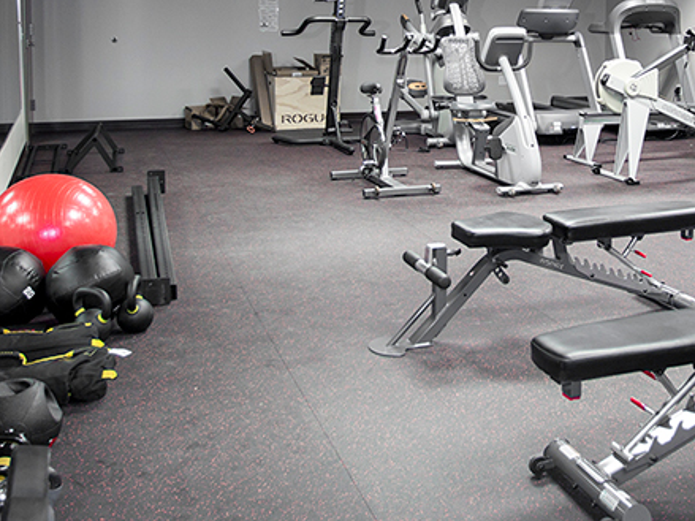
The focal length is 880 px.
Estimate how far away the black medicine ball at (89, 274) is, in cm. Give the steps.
Edge pixels: (45, 278), (132, 278)
True span ≈ 33.4 cm
Apparent span = 132 - 45 = 87 px
Depth = focal length × true span / apparent span = 880 × 33.4 / 87 = 337.8 cm
